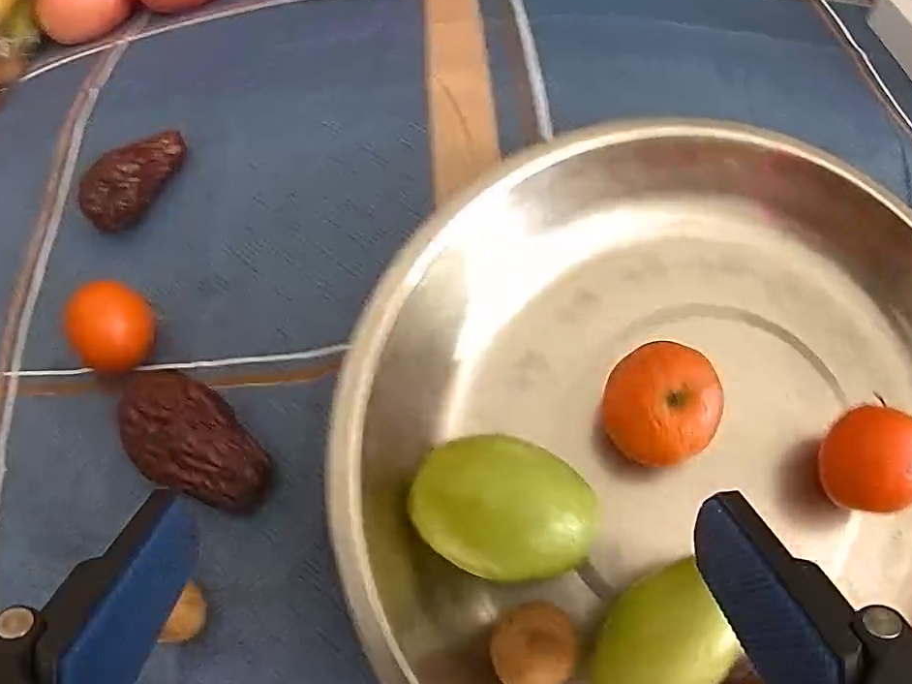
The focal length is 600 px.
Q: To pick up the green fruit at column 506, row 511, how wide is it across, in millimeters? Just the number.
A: 50
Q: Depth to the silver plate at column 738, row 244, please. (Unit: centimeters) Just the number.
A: 20
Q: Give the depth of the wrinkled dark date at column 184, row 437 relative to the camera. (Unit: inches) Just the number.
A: 7
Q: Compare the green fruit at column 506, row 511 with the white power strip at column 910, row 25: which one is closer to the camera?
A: green fruit
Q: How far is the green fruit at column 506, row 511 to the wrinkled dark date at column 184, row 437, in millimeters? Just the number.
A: 99
